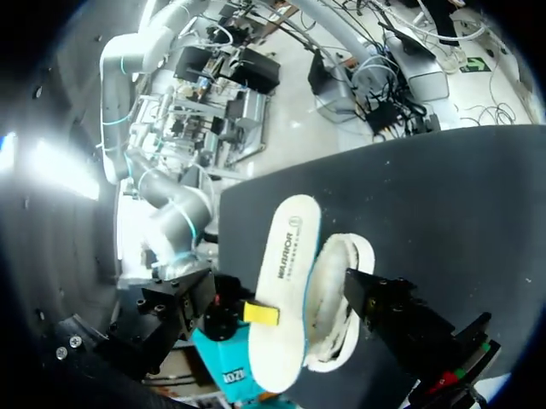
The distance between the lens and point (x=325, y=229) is 12.6 inches.
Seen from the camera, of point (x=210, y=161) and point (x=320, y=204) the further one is point (x=210, y=161).
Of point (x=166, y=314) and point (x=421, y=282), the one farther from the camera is point (x=421, y=282).
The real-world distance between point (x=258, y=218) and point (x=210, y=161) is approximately 119.2 inches.
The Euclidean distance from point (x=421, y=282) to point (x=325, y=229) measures 7.6 inches.
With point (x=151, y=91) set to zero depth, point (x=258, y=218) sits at -118.0 inches.
